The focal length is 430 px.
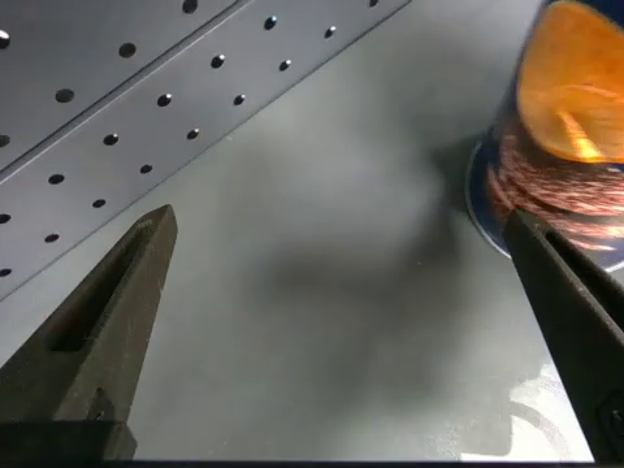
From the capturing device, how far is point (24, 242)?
18.3cm

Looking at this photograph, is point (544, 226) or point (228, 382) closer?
point (544, 226)

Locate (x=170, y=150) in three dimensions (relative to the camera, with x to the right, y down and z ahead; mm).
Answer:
(-63, -37, 190)

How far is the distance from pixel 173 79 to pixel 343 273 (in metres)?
0.100

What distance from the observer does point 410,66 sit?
0.642 feet

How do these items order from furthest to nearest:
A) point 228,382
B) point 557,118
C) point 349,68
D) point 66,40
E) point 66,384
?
point 349,68 > point 228,382 > point 66,40 > point 557,118 > point 66,384

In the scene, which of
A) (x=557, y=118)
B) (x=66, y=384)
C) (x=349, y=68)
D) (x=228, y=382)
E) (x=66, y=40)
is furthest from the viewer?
(x=349, y=68)

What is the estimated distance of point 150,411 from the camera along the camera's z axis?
6.57 inches

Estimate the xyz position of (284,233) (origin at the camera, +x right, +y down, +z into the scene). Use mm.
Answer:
(-12, 0, 181)

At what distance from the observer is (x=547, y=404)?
0.462 feet

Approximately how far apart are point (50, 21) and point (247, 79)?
78 millimetres

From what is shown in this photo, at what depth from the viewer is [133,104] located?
16.3cm

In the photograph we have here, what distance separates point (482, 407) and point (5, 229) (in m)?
0.197

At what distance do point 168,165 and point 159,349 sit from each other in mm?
82

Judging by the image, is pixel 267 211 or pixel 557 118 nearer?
pixel 557 118

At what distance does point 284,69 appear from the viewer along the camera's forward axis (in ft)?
0.636

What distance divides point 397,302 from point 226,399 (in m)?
0.075

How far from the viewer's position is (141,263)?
101 millimetres

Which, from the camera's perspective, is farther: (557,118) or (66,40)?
(66,40)

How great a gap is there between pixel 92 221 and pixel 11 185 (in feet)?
0.131

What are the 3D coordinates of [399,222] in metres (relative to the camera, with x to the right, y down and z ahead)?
(0.035, -0.004, 0.172)

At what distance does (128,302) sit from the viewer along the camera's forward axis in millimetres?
93

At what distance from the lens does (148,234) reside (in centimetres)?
11.1
